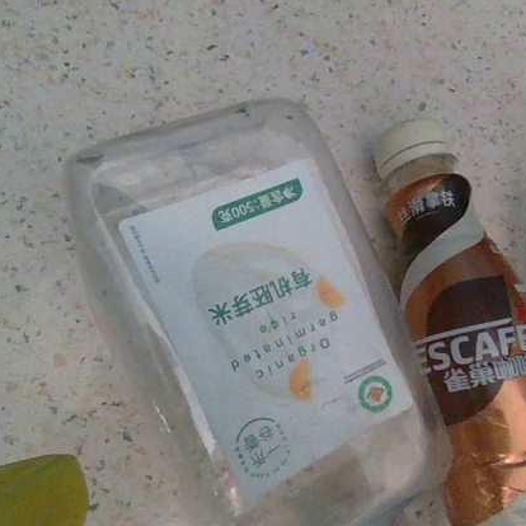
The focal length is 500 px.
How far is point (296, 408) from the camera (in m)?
0.148
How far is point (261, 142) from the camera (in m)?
0.154
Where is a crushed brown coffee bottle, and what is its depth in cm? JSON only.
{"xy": [491, 356], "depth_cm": 16.9}
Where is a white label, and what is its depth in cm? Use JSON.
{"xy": [267, 318], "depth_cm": 14.8}
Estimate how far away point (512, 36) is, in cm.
26.5
